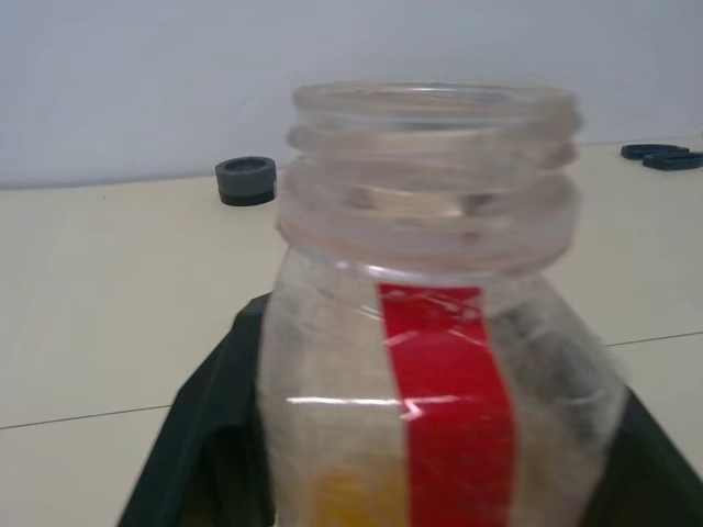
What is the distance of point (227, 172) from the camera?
1.399 ft

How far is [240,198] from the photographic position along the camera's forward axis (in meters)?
0.429

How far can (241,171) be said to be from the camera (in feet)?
1.500
